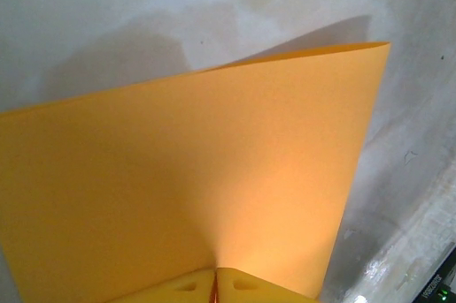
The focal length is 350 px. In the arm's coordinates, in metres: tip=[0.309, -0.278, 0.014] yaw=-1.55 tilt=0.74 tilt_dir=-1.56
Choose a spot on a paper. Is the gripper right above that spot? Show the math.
Paper: at (181, 173)
Where the gripper would land: (212, 283)
Gap right in the picture ≈ -0.011 m
Gap up in the picture ≈ 0.038 m
Picture right, in the arm's axes = (cos(yaw), sin(yaw)) = (cos(-1.55), sin(-1.55)) = (0.021, -1.000)
Picture up, in the arm's axes = (-sin(yaw), cos(yaw)) = (1.000, 0.021)
Move = gap right × picture right + gap up × picture up = -0.011 × (0.021, -1.000) + 0.038 × (1.000, 0.021) = (0.038, 0.012) m
New position = tip + move = (0.309, -0.278) + (0.038, 0.012) = (0.347, -0.266) m
Length of the move = √(0.038² + 0.012²) = 0.040 m
Lined up (within 0.02 m)? 0.040 ≥ 0.02, so no
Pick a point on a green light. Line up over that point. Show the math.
Green light: at (444, 298)
Where the gripper would land: (212, 283)
Gap right in the picture ≈ 0.329 m
Gap up in the picture ≈ -0.236 m
Picture right, in the arm's axes = (cos(yaw), sin(yaw)) = (cos(-1.55), sin(-1.55)) = (0.021, -1.000)
Picture up, in the arm's axes = (-sin(yaw), cos(yaw)) = (1.000, 0.021)
Move = gap right × picture right + gap up × picture up = 0.329 × (0.021, -1.000) + (-0.236) × (1.000, 0.021) = (-0.229, -0.334) m
New position = tip + move = (0.309, -0.278) + (-0.229, -0.334) = (0.080, -0.612) m
Length of the move = √((-0.229)² + (-0.334)²) = 0.405 m
Lined up before the move (within 0.02 m)? 0.405 ≥ 0.02, so no
